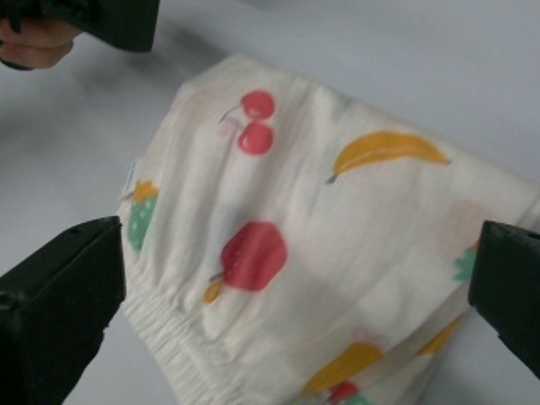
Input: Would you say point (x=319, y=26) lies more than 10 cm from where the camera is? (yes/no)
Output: Yes
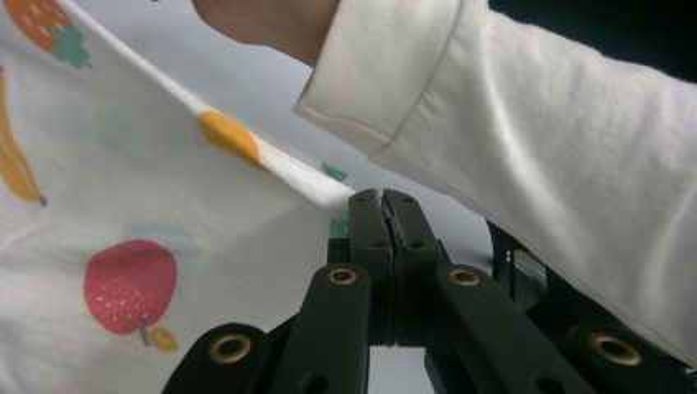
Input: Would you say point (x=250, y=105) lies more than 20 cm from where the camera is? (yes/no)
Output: Yes
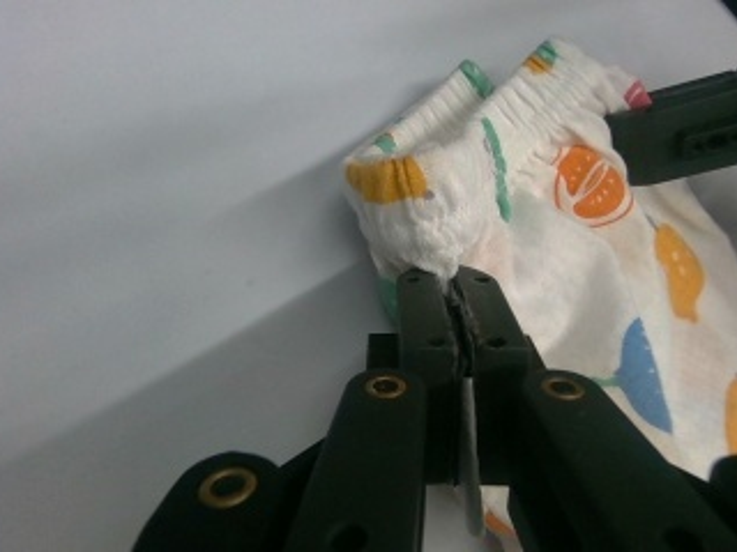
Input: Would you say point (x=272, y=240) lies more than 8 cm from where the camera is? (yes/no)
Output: Yes
